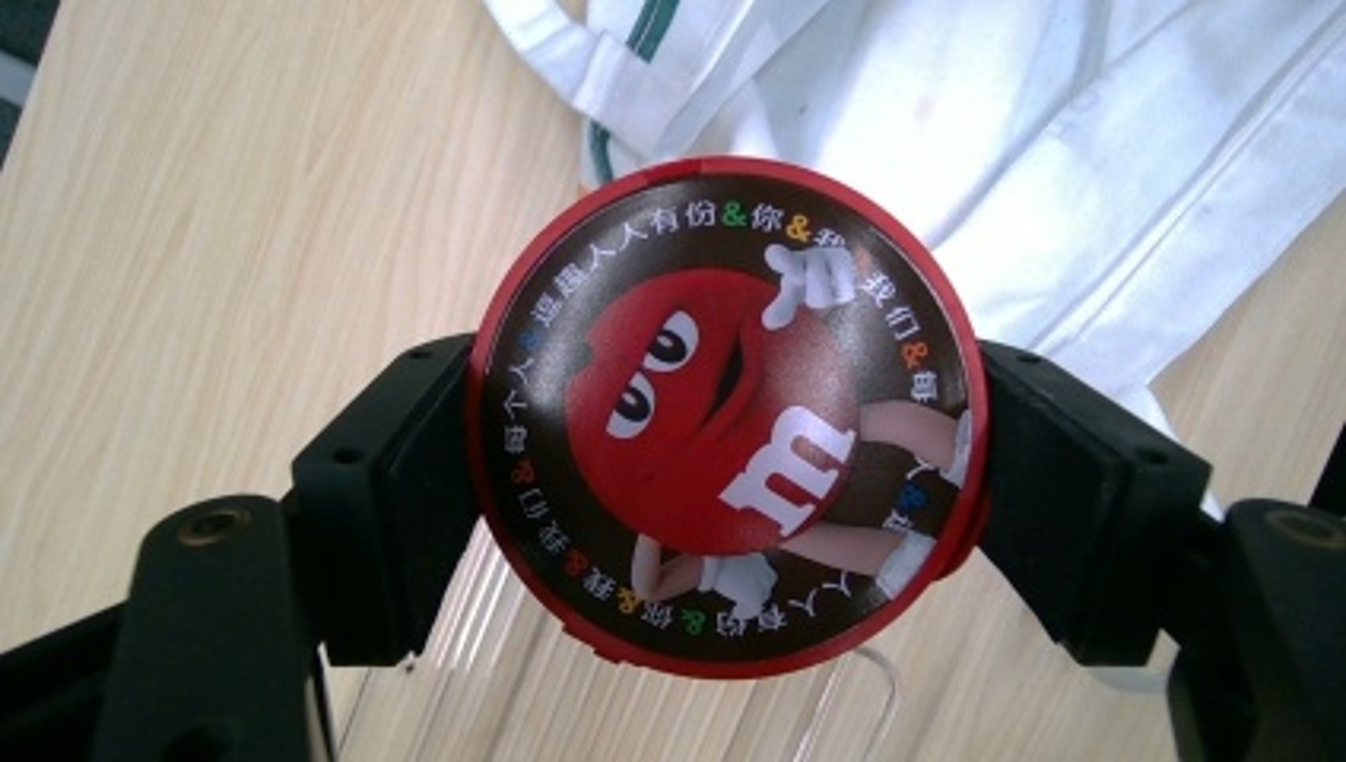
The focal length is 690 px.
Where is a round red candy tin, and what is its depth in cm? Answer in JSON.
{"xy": [725, 388], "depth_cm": 7.6}
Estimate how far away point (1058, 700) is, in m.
0.26
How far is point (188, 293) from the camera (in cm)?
33.1
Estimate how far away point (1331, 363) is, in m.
0.25
